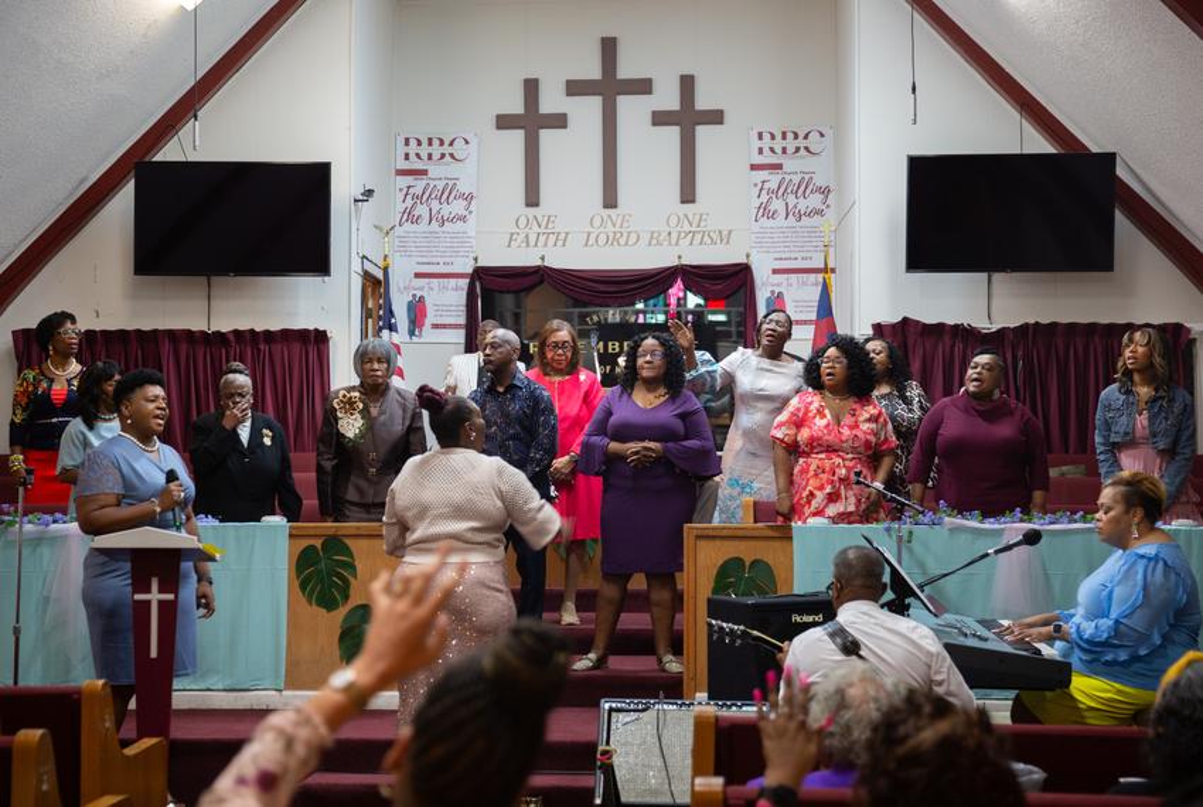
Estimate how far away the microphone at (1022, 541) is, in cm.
494.1
